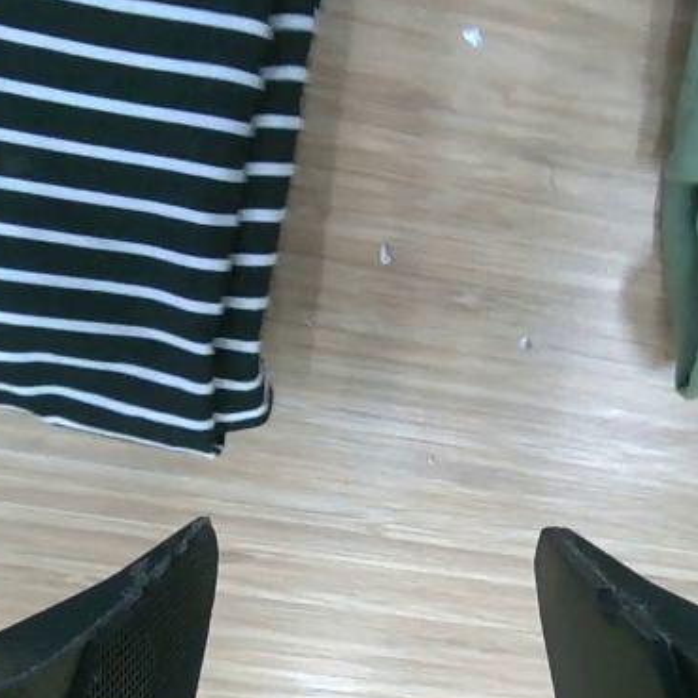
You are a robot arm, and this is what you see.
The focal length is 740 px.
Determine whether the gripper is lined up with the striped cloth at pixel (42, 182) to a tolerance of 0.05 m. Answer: Nope
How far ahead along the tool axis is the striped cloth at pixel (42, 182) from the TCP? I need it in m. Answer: 0.059
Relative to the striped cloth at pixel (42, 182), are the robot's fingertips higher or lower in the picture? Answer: Lower
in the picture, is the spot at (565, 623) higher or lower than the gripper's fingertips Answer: Lower
